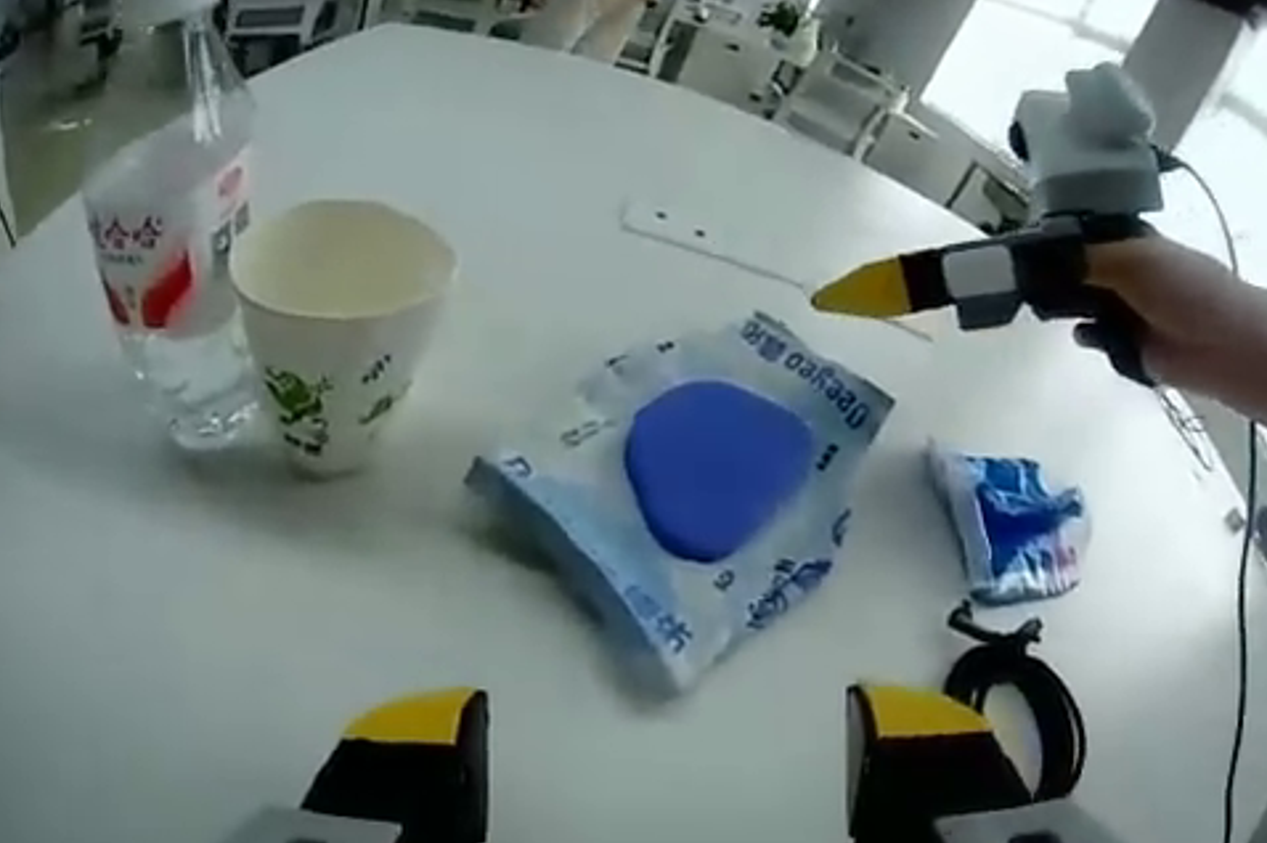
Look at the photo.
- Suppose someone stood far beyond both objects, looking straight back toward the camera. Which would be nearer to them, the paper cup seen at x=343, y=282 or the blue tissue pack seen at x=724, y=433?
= the blue tissue pack
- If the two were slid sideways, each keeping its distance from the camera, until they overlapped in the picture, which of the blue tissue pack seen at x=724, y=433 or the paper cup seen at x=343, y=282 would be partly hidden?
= the blue tissue pack
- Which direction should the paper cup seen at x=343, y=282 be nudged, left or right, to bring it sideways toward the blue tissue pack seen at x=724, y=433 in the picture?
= right
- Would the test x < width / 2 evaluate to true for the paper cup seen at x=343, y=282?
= yes
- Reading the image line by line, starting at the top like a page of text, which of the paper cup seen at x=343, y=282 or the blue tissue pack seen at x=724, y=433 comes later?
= the blue tissue pack
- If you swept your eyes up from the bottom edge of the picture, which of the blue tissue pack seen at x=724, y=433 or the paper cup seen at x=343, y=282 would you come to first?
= the blue tissue pack
